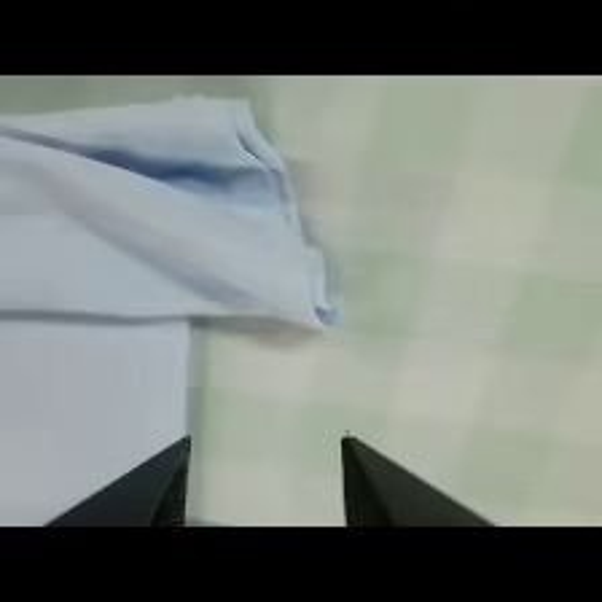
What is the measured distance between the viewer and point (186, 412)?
12.28 inches

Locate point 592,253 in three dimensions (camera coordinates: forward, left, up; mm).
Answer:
(280, -150, 36)

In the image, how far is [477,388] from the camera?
0.30 m

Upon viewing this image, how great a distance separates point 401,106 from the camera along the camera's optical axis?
0.26 meters

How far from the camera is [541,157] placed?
10.58 inches

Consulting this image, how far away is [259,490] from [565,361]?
0.539 feet

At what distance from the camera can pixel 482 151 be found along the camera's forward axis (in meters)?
0.27

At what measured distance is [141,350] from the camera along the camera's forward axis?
303mm

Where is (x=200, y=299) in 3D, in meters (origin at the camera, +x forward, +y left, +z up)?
(0.293, 0.029, 0.017)

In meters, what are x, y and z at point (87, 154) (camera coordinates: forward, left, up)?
(0.274, 0.077, 0.080)

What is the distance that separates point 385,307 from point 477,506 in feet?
0.38

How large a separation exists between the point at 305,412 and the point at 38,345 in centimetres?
13.6

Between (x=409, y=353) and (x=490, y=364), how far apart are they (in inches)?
1.54

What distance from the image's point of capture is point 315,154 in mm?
272

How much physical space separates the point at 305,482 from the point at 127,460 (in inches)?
3.68

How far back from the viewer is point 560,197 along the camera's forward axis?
0.27m

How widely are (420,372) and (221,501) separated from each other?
12.4cm

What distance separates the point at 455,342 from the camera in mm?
293
